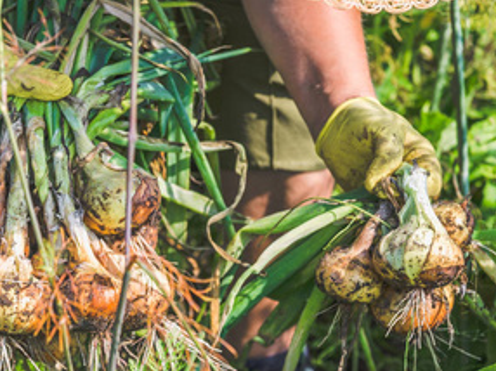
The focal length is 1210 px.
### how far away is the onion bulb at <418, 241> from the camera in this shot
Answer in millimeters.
1023 mm.

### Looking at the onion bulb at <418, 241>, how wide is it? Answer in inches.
2.6 in.

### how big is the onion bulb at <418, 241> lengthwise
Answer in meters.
0.102 m.

